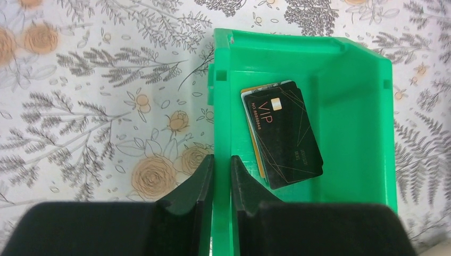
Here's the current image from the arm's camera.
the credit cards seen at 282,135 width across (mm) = 56
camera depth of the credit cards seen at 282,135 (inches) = 8.2
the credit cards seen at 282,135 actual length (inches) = 3.6
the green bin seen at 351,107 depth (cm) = 18.0
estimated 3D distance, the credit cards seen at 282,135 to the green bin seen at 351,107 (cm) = 6.0
